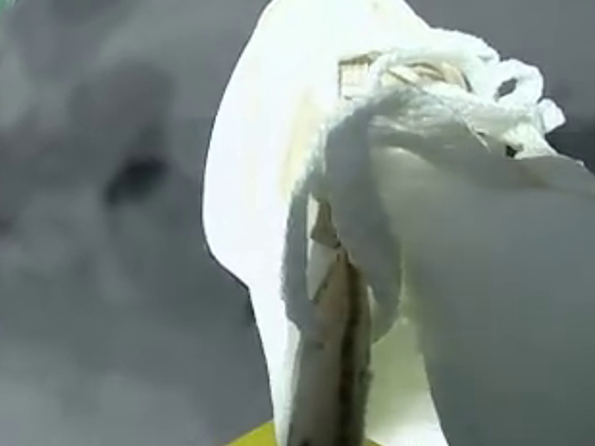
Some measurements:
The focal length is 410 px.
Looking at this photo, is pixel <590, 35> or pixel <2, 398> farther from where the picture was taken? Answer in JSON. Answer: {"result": "pixel <2, 398>"}
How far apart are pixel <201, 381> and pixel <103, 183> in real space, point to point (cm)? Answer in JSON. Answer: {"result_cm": 13.8}
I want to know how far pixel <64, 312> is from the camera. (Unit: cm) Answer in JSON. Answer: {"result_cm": 24.5}
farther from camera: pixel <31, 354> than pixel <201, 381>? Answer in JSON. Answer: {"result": true}
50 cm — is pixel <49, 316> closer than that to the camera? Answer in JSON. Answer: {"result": true}
